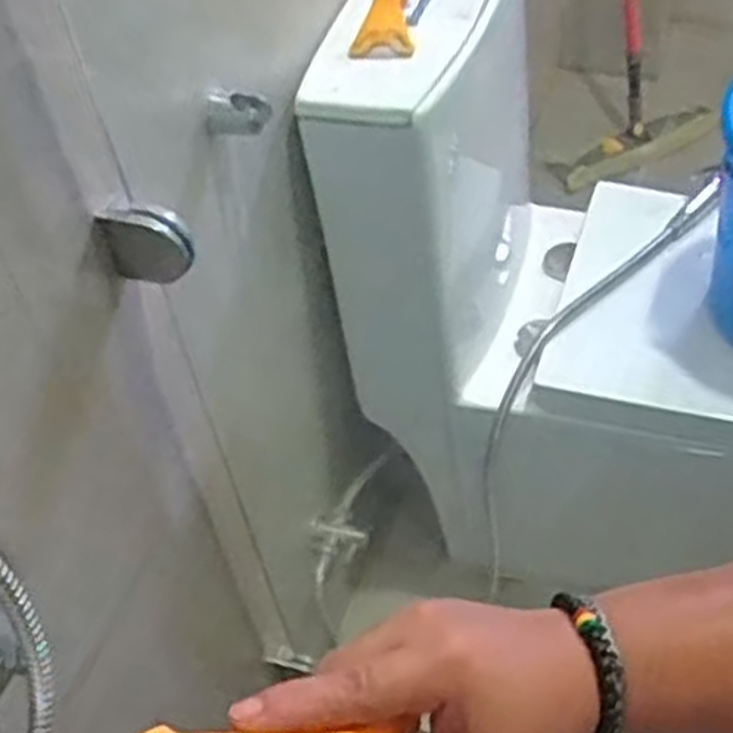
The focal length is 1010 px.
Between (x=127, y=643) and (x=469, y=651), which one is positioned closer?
(x=469, y=651)

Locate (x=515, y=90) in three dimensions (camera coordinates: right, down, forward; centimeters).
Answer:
(18.0, -32.1, 124.1)

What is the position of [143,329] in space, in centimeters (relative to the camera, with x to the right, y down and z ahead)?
(-16.2, -2.4, 77.1)

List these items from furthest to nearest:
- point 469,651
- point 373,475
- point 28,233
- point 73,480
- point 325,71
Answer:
point 373,475
point 325,71
point 73,480
point 28,233
point 469,651

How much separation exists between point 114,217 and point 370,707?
0.47 m

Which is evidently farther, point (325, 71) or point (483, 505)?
point (483, 505)

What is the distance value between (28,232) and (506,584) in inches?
37.09

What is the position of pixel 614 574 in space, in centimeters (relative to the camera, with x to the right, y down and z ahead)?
(34.8, 29.1, 137.0)

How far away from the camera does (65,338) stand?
69.8 cm

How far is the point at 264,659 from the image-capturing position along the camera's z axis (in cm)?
115.3

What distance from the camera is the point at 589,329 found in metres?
1.11

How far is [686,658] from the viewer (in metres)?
0.34

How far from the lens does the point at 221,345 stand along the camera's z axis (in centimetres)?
94.5

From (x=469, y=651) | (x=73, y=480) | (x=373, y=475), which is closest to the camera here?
(x=469, y=651)

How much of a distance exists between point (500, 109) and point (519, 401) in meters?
0.37

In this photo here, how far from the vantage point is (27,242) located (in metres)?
0.65

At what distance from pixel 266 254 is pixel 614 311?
0.41 meters

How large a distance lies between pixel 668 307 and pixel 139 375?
0.62 metres

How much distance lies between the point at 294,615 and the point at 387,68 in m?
0.58

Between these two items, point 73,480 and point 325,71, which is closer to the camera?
point 73,480

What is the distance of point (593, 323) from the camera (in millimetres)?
1121

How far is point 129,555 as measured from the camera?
79.3 centimetres

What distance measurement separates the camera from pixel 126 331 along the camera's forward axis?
75.6 cm
